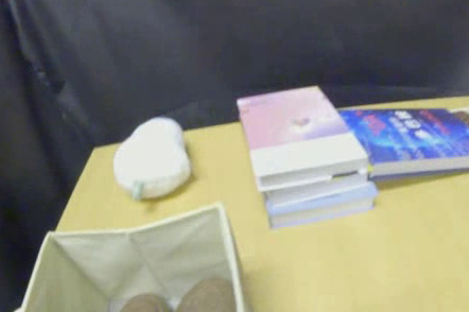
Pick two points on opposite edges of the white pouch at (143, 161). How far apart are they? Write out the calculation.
True size ≈ 13.2 cm
Endpoints: (114, 170), (186, 149)
Apparent size = sqrt((186 - 114)^2 + (170 - 149)^2) = 75 px
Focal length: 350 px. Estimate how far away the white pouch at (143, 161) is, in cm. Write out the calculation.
Distance = focal length * true size / apparent size = 350 * 13.2 / 75 = 61.6 cm
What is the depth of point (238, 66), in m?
0.80
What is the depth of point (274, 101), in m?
0.62
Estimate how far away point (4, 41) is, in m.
0.65
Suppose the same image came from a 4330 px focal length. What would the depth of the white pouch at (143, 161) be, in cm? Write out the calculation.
Distance = focal length * true size / apparent size = 4330 * 13.2 / 75 = 762.1 cm
